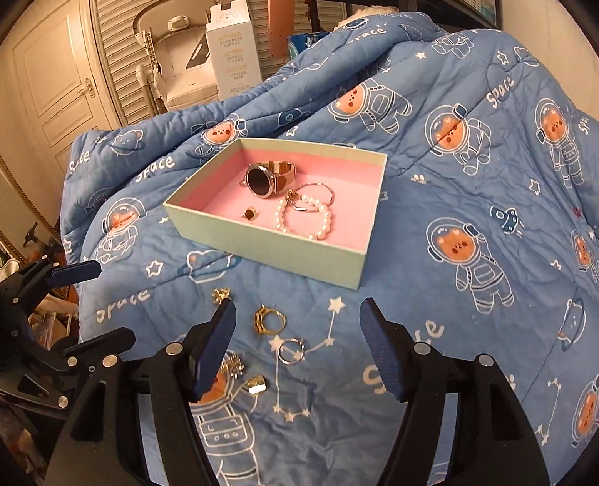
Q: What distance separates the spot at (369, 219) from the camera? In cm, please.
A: Around 24.3 cm.
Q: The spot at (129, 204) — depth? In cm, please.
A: Around 26.7 cm.
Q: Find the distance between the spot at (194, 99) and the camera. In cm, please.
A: Around 92.7 cm.
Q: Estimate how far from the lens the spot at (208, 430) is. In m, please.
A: Around 0.115 m.
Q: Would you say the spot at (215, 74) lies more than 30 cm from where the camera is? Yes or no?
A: Yes.
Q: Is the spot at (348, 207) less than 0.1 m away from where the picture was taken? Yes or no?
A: No.
